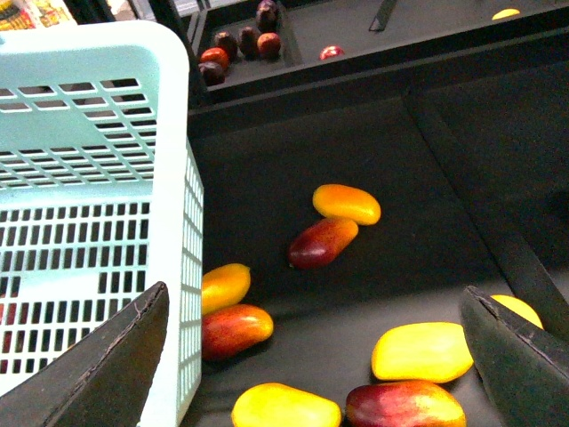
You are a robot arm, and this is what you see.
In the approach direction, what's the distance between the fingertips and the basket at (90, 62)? roughly 0.171 m
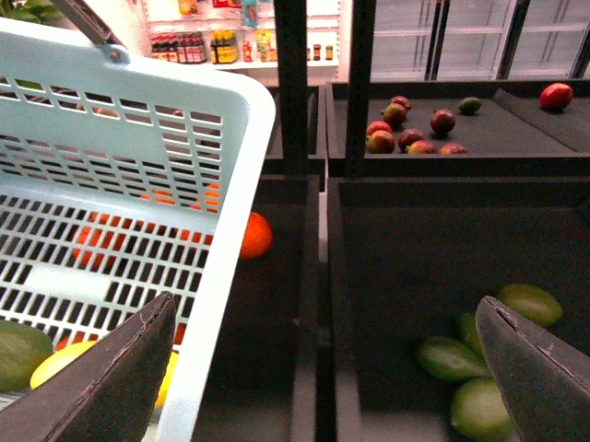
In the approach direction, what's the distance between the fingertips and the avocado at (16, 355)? roughly 0.144 m
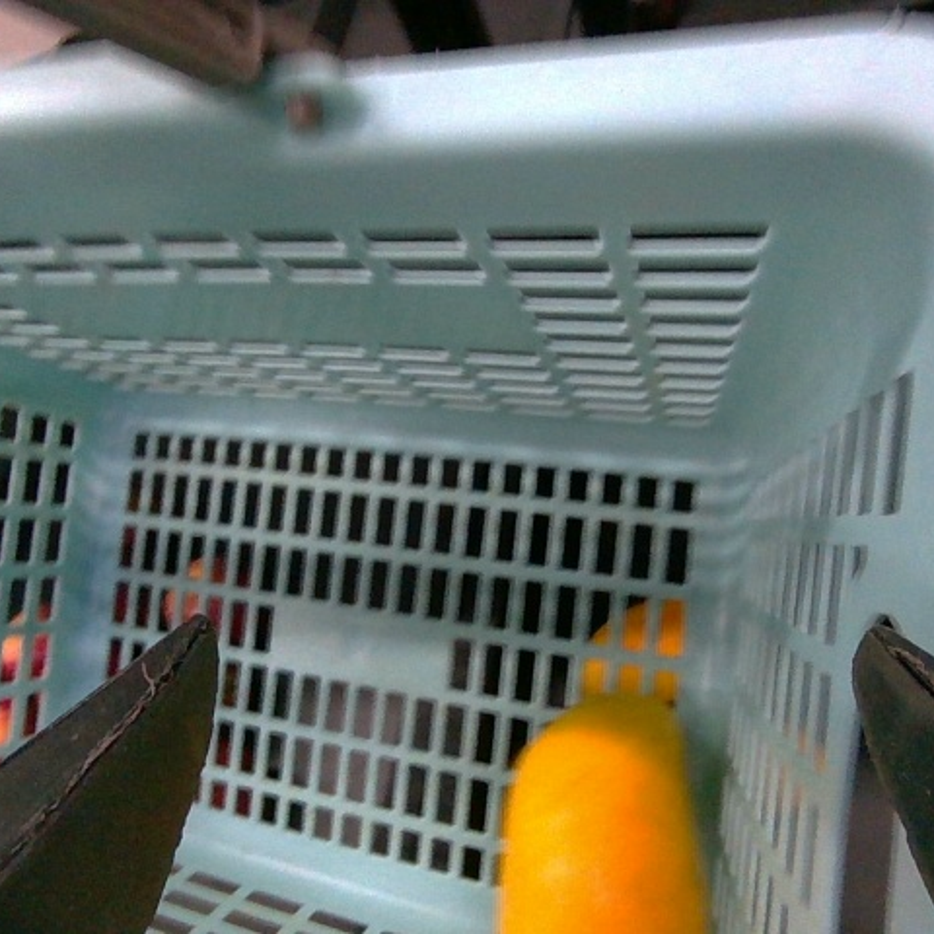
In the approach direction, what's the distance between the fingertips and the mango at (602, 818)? roughly 0.076 m
